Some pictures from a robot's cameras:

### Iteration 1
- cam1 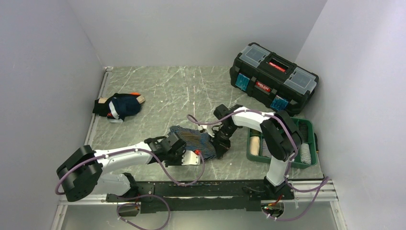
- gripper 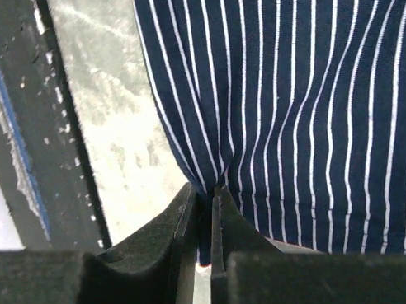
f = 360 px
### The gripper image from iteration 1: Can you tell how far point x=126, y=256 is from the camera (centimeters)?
Around 7.6cm


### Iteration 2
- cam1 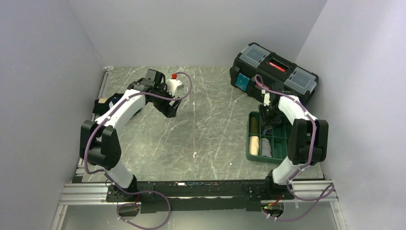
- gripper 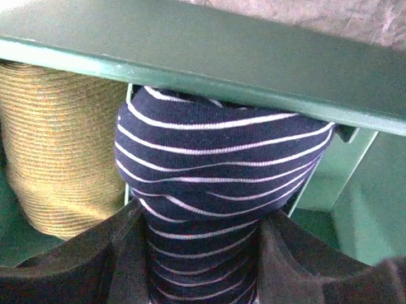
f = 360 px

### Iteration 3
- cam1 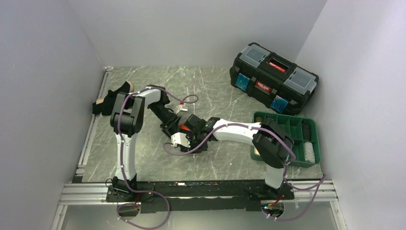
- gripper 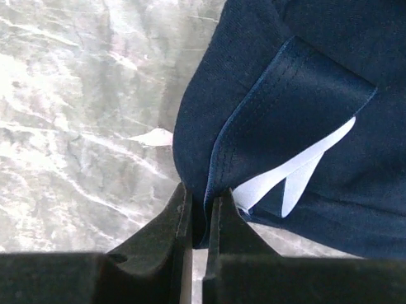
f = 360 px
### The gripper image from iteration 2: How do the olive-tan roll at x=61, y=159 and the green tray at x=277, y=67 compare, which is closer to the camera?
The green tray

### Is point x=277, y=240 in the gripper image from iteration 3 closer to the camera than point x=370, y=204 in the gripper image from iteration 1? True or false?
False

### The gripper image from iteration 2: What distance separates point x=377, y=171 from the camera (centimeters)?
Around 18.2cm

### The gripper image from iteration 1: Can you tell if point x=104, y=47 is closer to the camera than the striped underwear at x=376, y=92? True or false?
False

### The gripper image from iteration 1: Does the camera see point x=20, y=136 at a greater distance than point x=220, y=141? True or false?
True

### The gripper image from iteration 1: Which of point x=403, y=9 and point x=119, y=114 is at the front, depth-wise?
Point x=403, y=9

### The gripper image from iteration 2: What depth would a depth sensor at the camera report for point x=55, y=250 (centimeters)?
Around 8.3cm

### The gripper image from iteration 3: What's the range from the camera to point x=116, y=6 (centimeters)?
Around 13.0cm

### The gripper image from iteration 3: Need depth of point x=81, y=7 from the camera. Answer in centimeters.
Around 13.1cm

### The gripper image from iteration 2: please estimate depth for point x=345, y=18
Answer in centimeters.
Around 15.1cm

